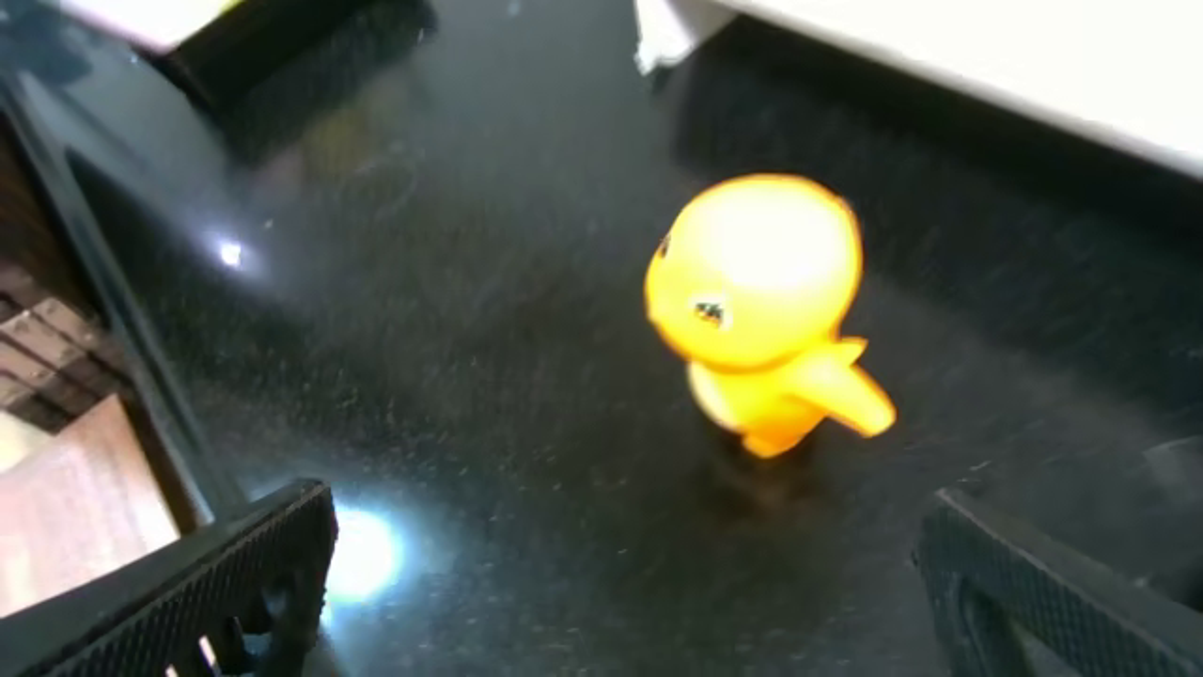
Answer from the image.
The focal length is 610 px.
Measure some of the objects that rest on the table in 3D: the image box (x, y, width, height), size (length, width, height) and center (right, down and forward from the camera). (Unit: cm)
- yellow rubber duck: [645, 175, 252, 284]; [8.1, 5.2, 13.2]; [6.5, 0.7, 23.4] cm

